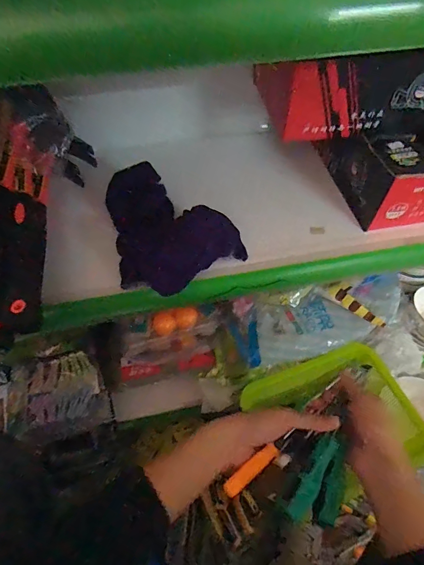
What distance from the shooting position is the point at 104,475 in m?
0.668

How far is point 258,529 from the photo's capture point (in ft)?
2.253

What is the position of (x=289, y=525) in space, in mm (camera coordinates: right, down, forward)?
(145, 452, 685)

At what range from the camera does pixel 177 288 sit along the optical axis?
1.420ft

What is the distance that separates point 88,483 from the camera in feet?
2.150

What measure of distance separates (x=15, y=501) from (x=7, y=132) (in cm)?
58.8

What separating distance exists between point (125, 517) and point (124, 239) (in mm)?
530

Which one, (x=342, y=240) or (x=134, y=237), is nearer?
(x=134, y=237)

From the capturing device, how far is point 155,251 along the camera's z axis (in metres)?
0.444

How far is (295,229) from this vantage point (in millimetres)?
524

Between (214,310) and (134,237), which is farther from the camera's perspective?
(214,310)

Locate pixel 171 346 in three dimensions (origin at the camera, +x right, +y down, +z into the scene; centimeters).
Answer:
(-6.8, 10.8, 61.9)

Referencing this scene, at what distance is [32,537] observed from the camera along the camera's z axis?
2.017 ft

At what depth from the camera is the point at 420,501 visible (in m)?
0.331

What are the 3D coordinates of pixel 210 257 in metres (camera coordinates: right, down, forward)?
(-0.002, -0.030, 0.443)

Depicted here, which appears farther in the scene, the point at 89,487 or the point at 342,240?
the point at 89,487

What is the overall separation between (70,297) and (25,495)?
0.412 meters

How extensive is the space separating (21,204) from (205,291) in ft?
0.770

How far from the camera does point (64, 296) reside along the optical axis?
445mm

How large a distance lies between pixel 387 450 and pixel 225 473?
0.543ft

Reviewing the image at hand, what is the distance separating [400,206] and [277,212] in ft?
0.535

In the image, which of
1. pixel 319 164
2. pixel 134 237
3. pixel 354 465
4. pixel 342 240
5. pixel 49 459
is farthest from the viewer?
pixel 49 459

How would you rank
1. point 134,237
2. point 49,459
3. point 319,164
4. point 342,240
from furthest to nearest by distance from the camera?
point 49,459 → point 319,164 → point 342,240 → point 134,237
